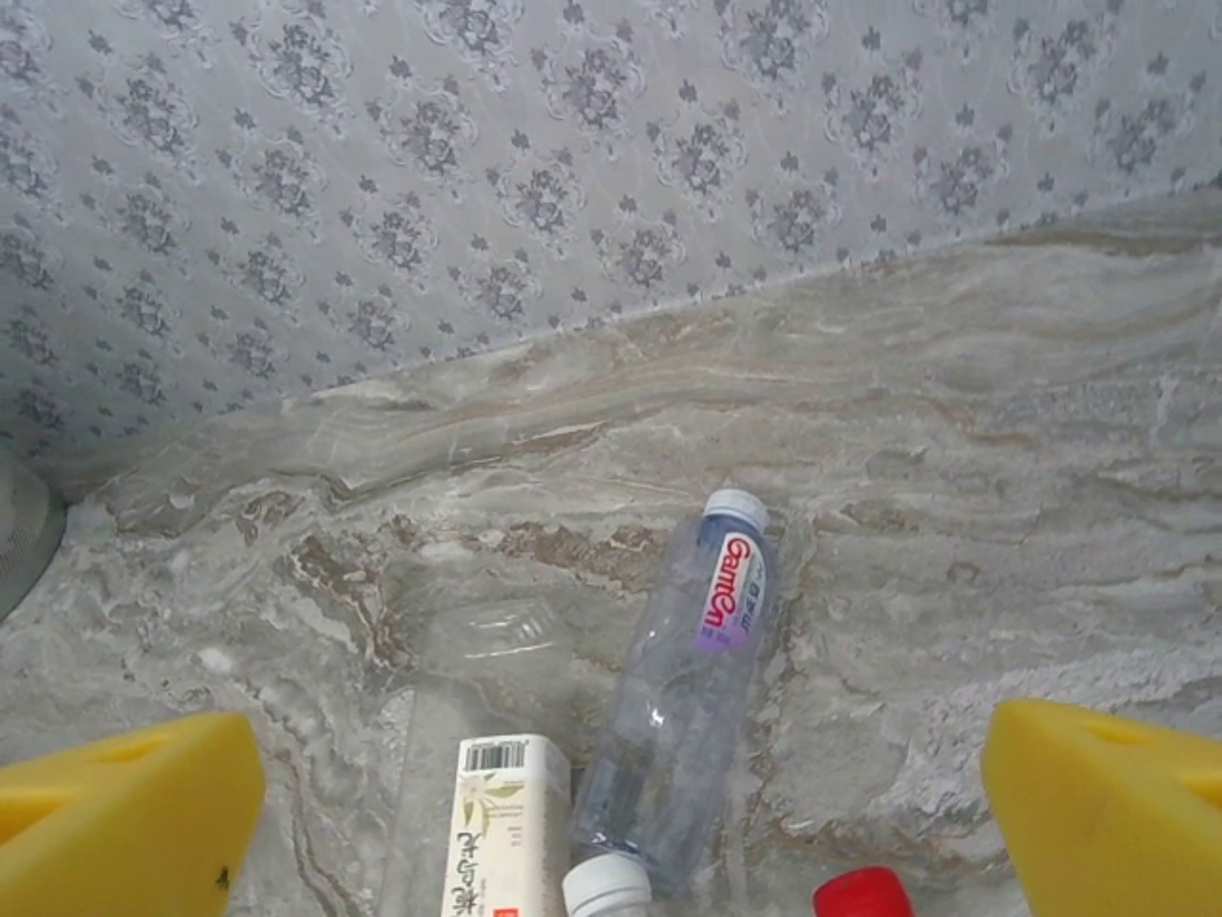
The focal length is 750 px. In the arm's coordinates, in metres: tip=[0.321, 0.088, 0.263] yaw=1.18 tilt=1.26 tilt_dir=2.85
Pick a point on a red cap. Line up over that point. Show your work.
Red cap: pixel (871, 887)
Where the gripper would land: below the picture
Gap right in the picture ~ 0.027 m
Gap up in the picture ~ 0.036 m
Picture right, in the arm's axes = (cos(yaw), sin(yaw)) = (cos(1.18), sin(1.18)) = (0.381, 0.925)
Picture up, in the arm's axes = (-sin(yaw), cos(yaw)) = (-0.925, 0.381)
Move = gap right * picture right + gap up * picture up = 0.027 * (0.381, 0.925) + 0.036 * (-0.925, 0.381) = (-0.023, 0.039) m
Target = tip + move = (0.321, 0.088) + (-0.023, 0.039) = (0.298, 0.127) m
Length of the move = sqrt((-0.023)**2 + 0.039**2) = 0.045 m
Lined up already (within 0.02 m)? 0.045 >= 0.02, so no
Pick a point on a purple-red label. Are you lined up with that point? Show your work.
Purple-red label: pixel (739, 577)
Where the gripper would land: below the picture
Gap right in the picture ~ 0.001 m
Gap up in the picture ~ 0.163 m
Picture right, in the arm's axes = (cos(yaw), sin(yaw)) = (cos(1.18), sin(1.18)) = (0.381, 0.925)
Picture up, in the arm's axes = (-sin(yaw), cos(yaw)) = (-0.925, 0.381)
Move = gap right * picture right + gap up * picture up = 0.001 * (0.381, 0.925) + 0.163 * (-0.925, 0.381) = (-0.150, 0.063) m
Target = tip + move = (0.321, 0.088) + (-0.150, 0.063) = (0.171, 0.151) m
Length of the move = sqrt((-0.150)**2 + 0.063**2) = 0.163 m
Lined up (within 0.02 m)? 0.163 >= 0.02, so no
